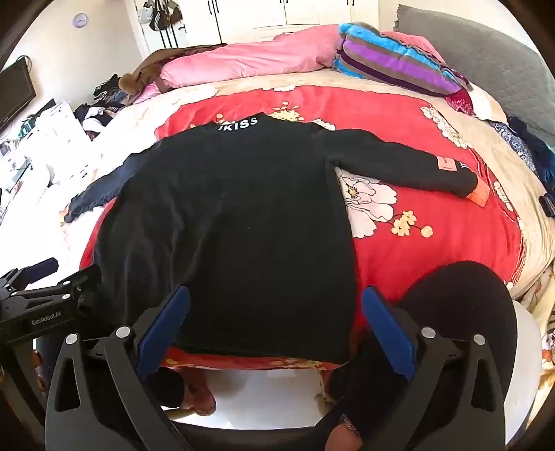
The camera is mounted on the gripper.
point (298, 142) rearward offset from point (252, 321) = 165mm
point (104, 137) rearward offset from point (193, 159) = 274mm
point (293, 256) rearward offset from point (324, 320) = 35mm
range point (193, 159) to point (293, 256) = 284mm
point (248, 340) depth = 202mm
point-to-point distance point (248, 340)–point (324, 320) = 83mm
